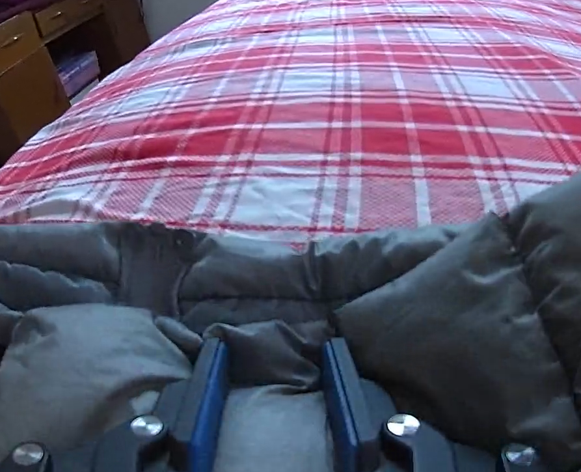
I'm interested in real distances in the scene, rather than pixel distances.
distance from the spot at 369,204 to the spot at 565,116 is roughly 8.3 in
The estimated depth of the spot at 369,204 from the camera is 8.5 in.
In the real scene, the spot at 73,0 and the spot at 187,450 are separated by 76.7 in, point to point.
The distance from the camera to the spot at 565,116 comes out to 10.5 in.
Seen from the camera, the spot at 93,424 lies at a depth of 3.5 in.
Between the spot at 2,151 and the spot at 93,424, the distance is 64.5 in.
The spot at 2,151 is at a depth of 49.4 in.
